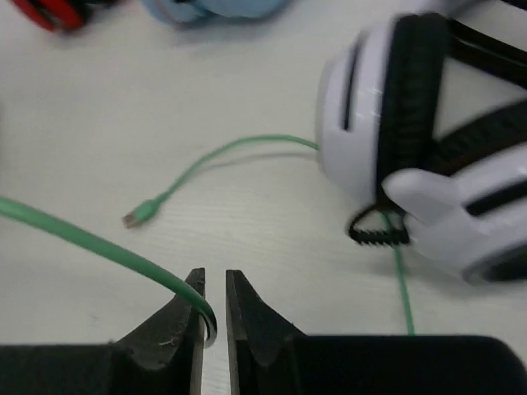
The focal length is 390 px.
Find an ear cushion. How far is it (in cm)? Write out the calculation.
Pixel: (421, 37)
Edges: (382, 102), (436, 111)
Span in pixels = √((436 − 382)² + (111 − 102)²) = 55 px
True span ≈ 2.1 cm
Distance from the camera = focal length × true span ÷ span in pixels = 390 × 2.1 ÷ 55 = 14.9 cm
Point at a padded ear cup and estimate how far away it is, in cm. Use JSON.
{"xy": [50, 7], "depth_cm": 38.6}
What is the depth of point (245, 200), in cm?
28.9
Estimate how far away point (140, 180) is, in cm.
34.0
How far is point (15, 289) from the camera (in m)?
0.379
